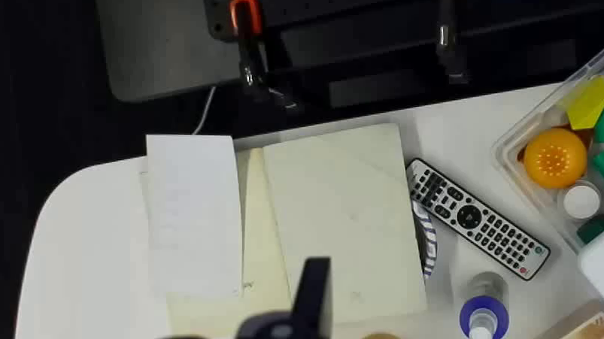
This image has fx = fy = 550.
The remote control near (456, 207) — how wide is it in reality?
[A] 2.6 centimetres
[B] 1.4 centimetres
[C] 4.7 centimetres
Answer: C
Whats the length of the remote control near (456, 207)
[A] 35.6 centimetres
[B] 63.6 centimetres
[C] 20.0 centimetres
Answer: C
